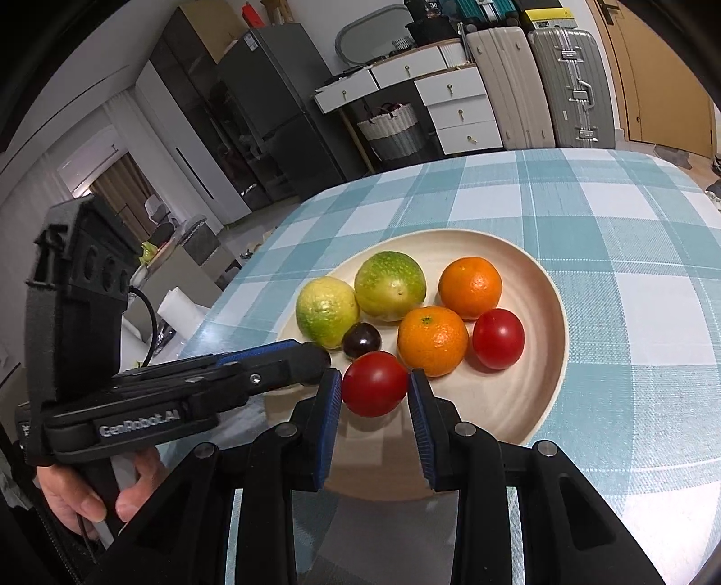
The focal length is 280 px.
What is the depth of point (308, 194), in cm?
195.3
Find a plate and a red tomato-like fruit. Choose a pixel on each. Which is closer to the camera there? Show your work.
Plate: pixel (376, 464), depth: about 13.5 cm
Red tomato-like fruit: pixel (374, 386), depth: about 11.4 cm
Compare the depths: 11.4 < 13.5
Closer: red tomato-like fruit
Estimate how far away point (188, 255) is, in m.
0.963
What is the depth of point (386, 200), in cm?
36.0
